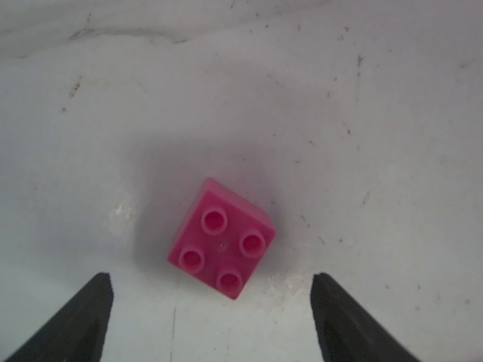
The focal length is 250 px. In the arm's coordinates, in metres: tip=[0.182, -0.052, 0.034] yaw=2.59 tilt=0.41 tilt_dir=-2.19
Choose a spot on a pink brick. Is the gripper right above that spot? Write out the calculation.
Pink brick: pixel (221, 239)
Going straight down, the gripper lands at: (215, 288)
Gap right in the picture ~ 0.002 m
Gap up in the picture ~ 0.019 m
Picture right, in the arm's axes = (cos(yaw), sin(yaw)) = (cos(2.59), sin(2.59)) = (-0.852, 0.524)
Picture up, in the arm's axes = (-sin(yaw), cos(yaw)) = (-0.524, -0.852)
Move = gap right * picture right + gap up * picture up = 0.002 * (-0.852, 0.524) + 0.019 * (-0.524, -0.852) = (-0.012, -0.015) m
Target = tip + move = (0.182, -0.052) + (-0.012, -0.015) = (0.170, -0.067) m
Distance to move = sqrt((-0.012)**2 + (-0.015)**2) = 0.019 m
Lined up (within 0.02 m)? 0.019 < 0.02, so yes
